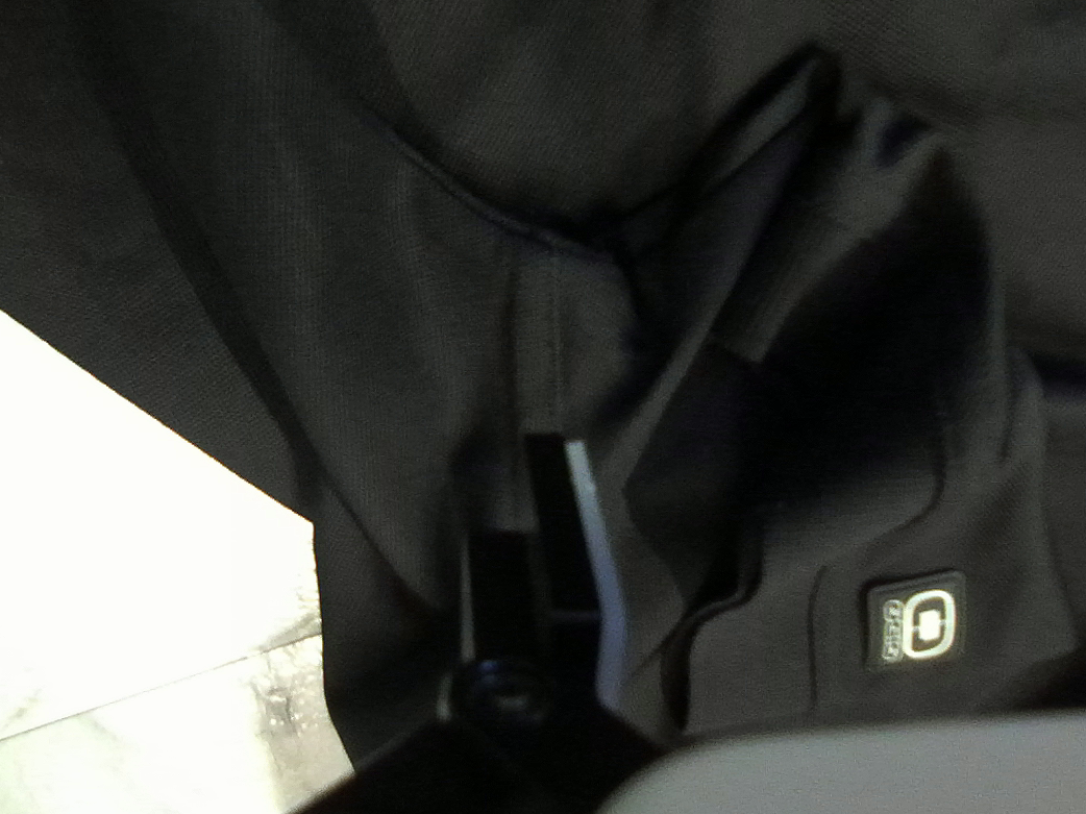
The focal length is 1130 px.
Comparing the small logo and the dark cloth at pixel (361, 174), the smaller distance from the camera belongs to the dark cloth.
From the image, the width of the small logo is estimated at 21mm.
